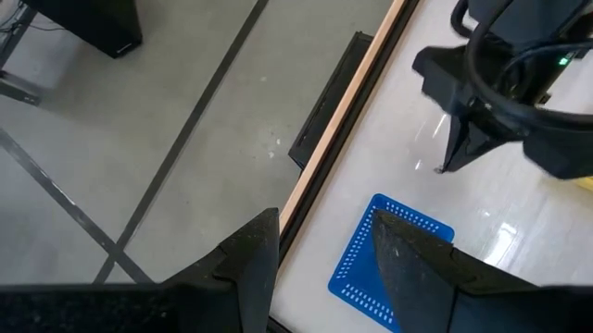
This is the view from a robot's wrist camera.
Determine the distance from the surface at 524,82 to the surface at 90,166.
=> 227 centimeters.
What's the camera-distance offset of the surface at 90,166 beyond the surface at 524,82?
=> 169 centimeters.
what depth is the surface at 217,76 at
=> 173 centimeters.
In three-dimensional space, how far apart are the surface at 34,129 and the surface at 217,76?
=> 158 centimeters.
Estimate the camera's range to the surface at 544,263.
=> 39 centimeters.
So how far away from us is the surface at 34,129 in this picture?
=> 220 centimeters.
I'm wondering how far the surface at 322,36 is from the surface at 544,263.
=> 143 centimeters.
